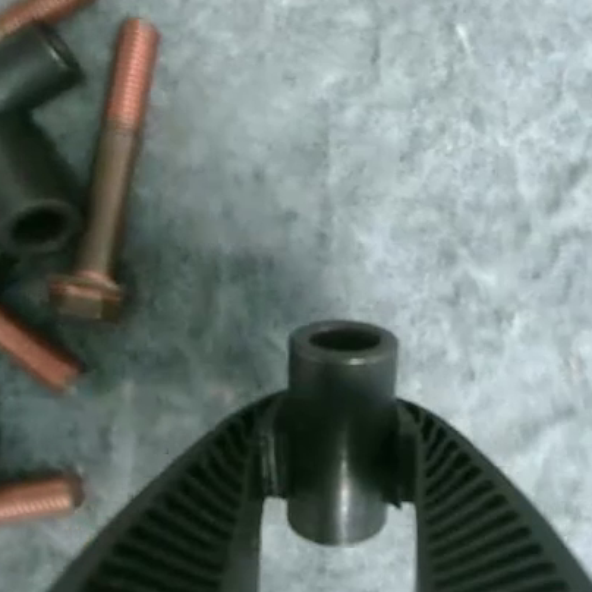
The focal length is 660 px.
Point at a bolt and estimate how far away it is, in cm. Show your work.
Pixel: (87, 293)
Opposite edges: (83, 317), (123, 23)
Size in pixels = √((123 - 83)² + (317 - 23)²) = 297 px
Physical size ≈ 7.2 cm
Depth = focal length × physical size / size in pixels = 660 × 7.2 / 297 = 16.0 cm
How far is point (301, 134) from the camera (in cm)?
16.1
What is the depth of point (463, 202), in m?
0.157
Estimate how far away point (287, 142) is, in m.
0.161
